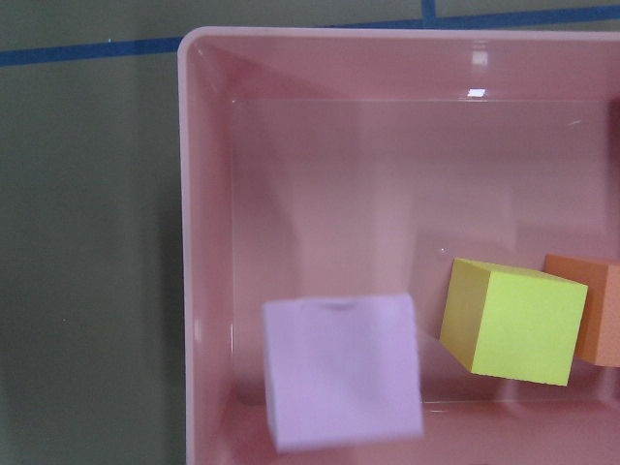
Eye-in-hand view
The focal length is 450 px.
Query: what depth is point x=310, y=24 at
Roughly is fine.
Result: It's roughly 32 centimetres from the lens.
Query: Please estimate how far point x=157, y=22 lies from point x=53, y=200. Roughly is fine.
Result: About 15 centimetres apart.
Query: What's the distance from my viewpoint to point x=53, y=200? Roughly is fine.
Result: I'd say 32 centimetres.
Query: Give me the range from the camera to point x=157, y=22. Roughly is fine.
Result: That's 32 centimetres.
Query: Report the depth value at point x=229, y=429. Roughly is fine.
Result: I'd estimate 30 centimetres.
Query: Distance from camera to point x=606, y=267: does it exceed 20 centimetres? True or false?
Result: true
